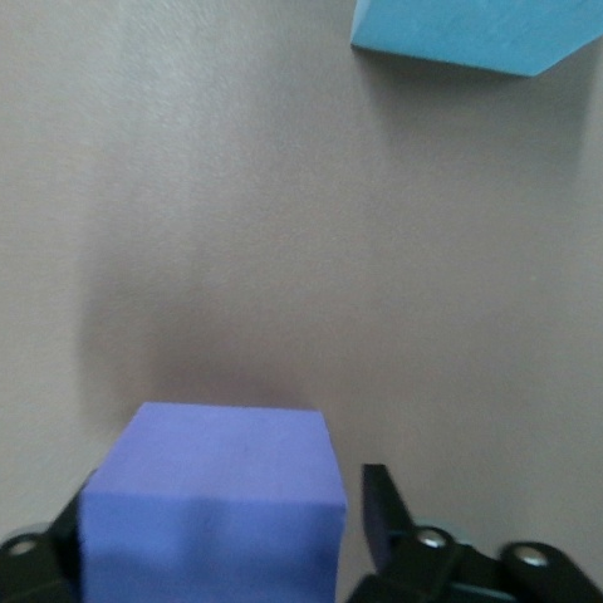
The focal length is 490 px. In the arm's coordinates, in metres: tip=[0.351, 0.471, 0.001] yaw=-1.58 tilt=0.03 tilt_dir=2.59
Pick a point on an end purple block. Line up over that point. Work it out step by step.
End purple block: at (210, 496)
Where the gripper would land: (241, 476)
Gap right in the picture ~ -0.001 m
Gap up in the picture ~ 0.027 m, after correcting for the viewing angle (in raw pixels, the point is below the landing spot)
Picture right, in the arm's axes = (cos(yaw), sin(yaw)) = (cos(-1.58), sin(-1.58)) = (-0.009, -1.000)
Picture up, in the arm's axes = (-sin(yaw), cos(yaw)) = (1.000, -0.009)
Move = gap right * picture right + gap up * picture up = -0.001 * (-0.009, -1.000) + 0.027 * (1.000, -0.009) = (0.027, 0.001) m
New position = tip + move = (0.351, 0.471) + (0.027, 0.001) = (0.378, 0.472) m
Length of the move = sqrt(0.027**2 + 0.001**2) = 0.027 m
Lined up already (within 0.02 m)? 0.027 >= 0.02, so no
